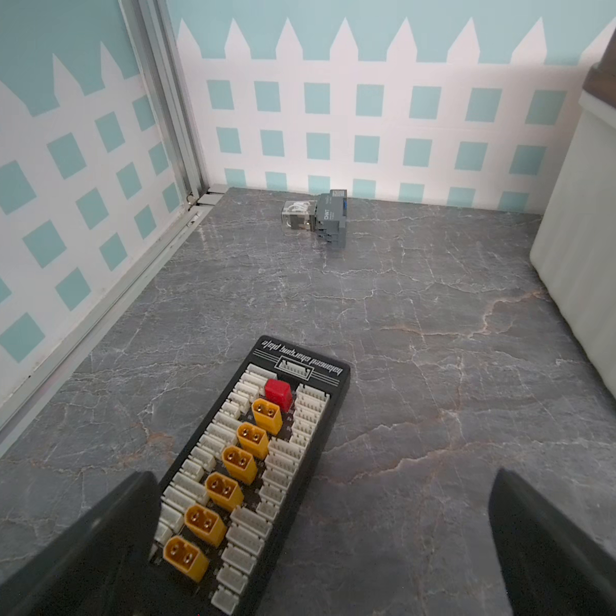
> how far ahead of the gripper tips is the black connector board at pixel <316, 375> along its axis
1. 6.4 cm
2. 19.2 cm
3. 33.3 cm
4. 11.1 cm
4. 11.1 cm
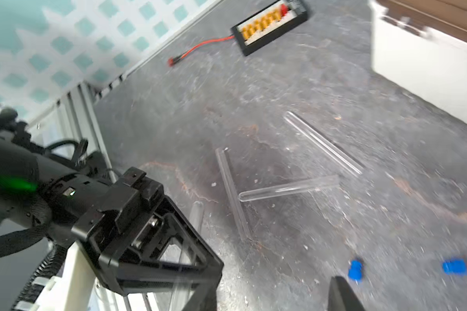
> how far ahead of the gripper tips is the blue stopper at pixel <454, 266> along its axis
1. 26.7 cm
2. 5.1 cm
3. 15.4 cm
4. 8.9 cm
3. 15.4 cm
